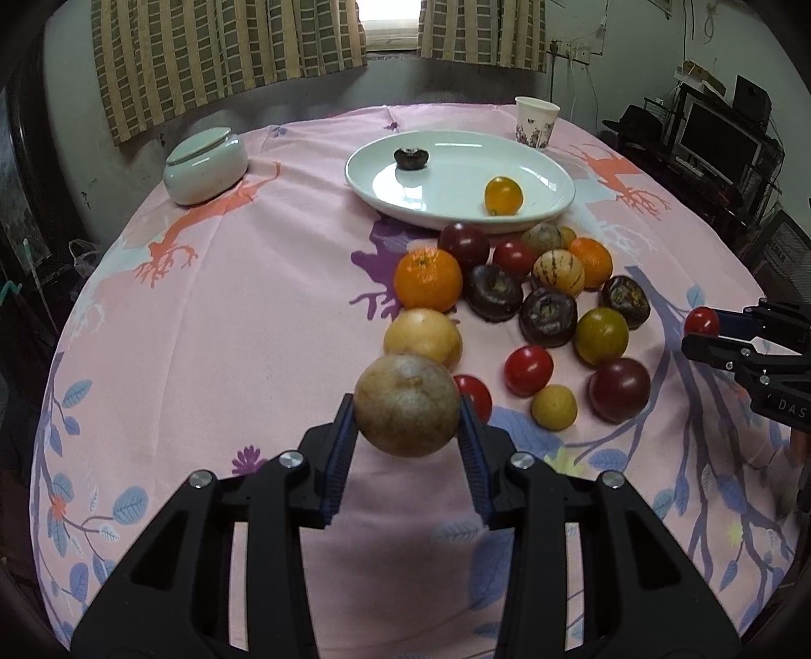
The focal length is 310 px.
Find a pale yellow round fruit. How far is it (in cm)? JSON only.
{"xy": [423, 337], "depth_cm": 17.2}
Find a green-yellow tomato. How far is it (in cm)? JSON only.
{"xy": [601, 336], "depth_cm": 16.6}
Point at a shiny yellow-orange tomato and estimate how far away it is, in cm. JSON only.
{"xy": [503, 195], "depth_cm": 25.9}
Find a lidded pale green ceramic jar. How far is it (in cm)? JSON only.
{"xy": [205, 165], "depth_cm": 31.8}
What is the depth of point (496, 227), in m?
0.241
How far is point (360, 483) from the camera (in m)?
0.146
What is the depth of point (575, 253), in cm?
21.8
